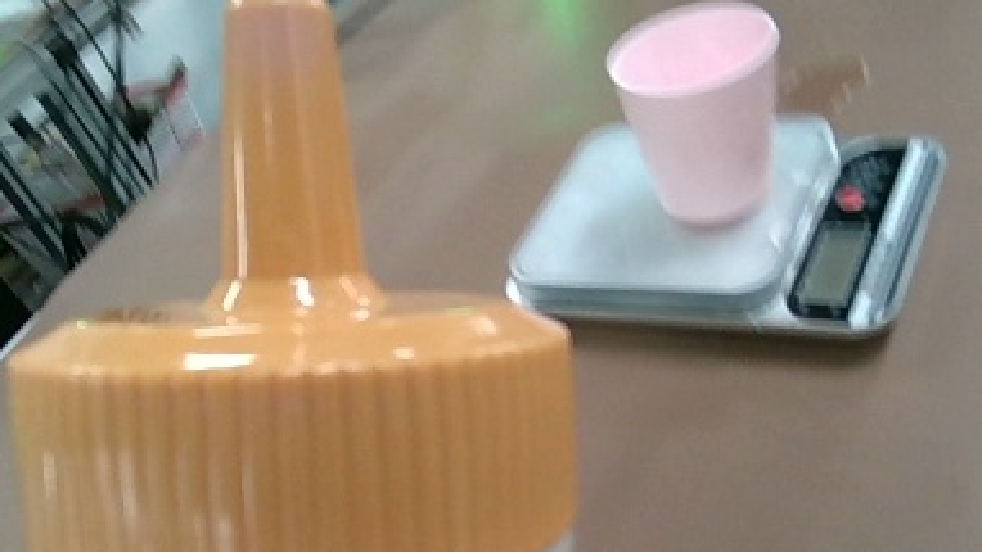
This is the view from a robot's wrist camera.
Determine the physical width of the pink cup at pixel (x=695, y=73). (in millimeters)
~69 millimeters

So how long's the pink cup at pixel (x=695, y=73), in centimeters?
~10.3 centimeters

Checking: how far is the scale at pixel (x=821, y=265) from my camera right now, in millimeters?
~480 millimeters

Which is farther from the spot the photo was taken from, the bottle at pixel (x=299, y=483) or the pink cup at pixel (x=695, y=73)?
the pink cup

